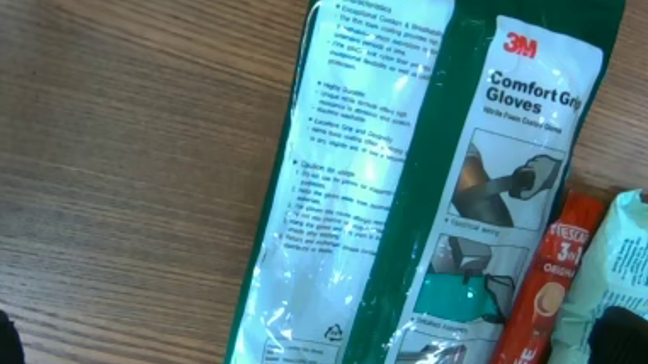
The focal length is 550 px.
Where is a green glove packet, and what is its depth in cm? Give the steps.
Location: (446, 179)
Endpoints: (278, 150), (544, 233)
Apparent size = √((544 − 278)² + (233 − 150)²) = 279 px
Physical size ≈ 12.7 cm
Distance from the camera = focal length × physical size / apparent size = 550 × 12.7 / 279 = 25.0 cm
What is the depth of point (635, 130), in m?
0.262
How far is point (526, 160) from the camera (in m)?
0.238
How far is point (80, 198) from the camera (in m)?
0.232
